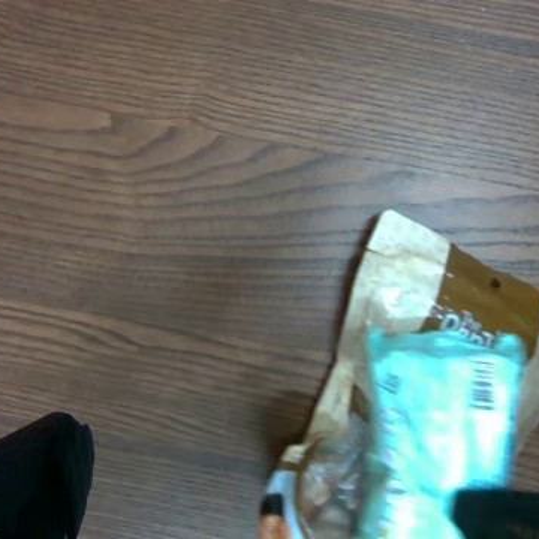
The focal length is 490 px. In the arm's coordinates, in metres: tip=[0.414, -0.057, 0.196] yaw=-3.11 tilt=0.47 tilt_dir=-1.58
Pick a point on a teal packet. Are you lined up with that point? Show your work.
Teal packet: at (442, 379)
Going straight down, the gripper lands at: (307, 331)
Offset right in the picture ≈ 0.066 m
Offset up in the picture ≈ -0.017 m
Picture right, in the arm's axes = (cos(yaw), sin(yaw)) = (cos(-3.11), sin(-3.11)) = (-1.000, -0.032)
Picture up, in the arm's axes = (-sin(yaw), cos(yaw)) = (0.032, -1.000)
Move = offset right × picture right + offset up × picture up = 0.066 × (-1.000, -0.032) + (-0.017) × (0.032, -1.000) = (-0.067, 0.015) m
Target = tip + move = (0.414, -0.057) + (-0.067, 0.015) = (0.347, -0.042) m
Length of the move = √((-0.067)² + 0.015²) = 0.069 m
Lined up (within 0.02 m)? 0.069 ≥ 0.02, so no
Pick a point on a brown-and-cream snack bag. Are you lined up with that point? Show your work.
Brown-and-cream snack bag: at (425, 289)
Going straight down, the gripper lands at: (307, 331)
Offset right in the picture ≈ 0.064 m
Offset up in the picture ≈ 0.027 m
Picture right, in the arm's axes = (cos(yaw), sin(yaw)) = (cos(-3.11), sin(-3.11)) = (-1.000, -0.032)
Picture up, in the arm's axes = (-sin(yaw), cos(yaw)) = (0.032, -1.000)
Move = offset right × picture right + offset up × picture up = 0.064 × (-1.000, -0.032) + 0.027 × (0.032, -1.000) = (-0.063, -0.029) m
Target = tip + move = (0.414, -0.057) + (-0.063, -0.029) = (0.351, -0.086) m
Length of the move = √((-0.063)² + (-0.029)²) = 0.069 m
Lined up (within 0.02 m)? 0.069 ≥ 0.02, so no
